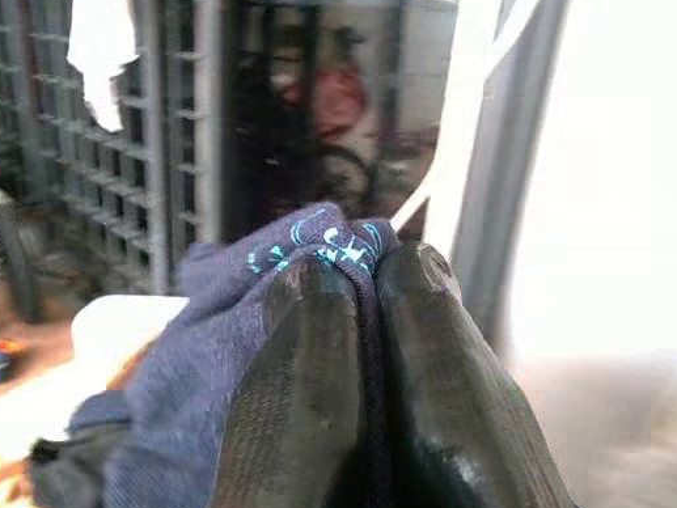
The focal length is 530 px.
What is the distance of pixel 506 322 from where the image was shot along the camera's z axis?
0.829 m

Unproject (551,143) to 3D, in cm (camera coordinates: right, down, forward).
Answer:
(28.5, -14.9, 71.8)

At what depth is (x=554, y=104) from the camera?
700 millimetres

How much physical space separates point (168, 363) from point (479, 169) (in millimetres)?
719

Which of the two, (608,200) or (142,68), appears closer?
(608,200)

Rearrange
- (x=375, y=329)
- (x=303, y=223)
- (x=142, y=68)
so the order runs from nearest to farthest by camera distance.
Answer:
(x=375, y=329), (x=303, y=223), (x=142, y=68)

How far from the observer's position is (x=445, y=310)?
0.237 feet

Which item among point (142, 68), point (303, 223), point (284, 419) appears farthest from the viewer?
point (142, 68)

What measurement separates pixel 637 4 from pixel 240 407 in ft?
2.362

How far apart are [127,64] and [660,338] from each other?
1.204 metres

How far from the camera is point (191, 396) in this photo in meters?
0.106

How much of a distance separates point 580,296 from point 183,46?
930 millimetres

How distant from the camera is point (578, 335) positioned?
2.491 feet

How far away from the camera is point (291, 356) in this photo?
64 mm

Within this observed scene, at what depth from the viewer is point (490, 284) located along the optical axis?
79.8cm

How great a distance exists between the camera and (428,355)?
0.065 meters

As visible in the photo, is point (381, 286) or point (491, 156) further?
point (491, 156)

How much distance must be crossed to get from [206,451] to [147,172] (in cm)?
130.7

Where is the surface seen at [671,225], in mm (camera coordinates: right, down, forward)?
(396, -34, 647)

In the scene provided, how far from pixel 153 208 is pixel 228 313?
127.3 centimetres

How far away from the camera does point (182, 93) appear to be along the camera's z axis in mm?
1174

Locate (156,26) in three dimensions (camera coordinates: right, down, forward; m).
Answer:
(-0.402, -0.502, 1.135)

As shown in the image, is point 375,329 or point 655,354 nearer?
point 375,329
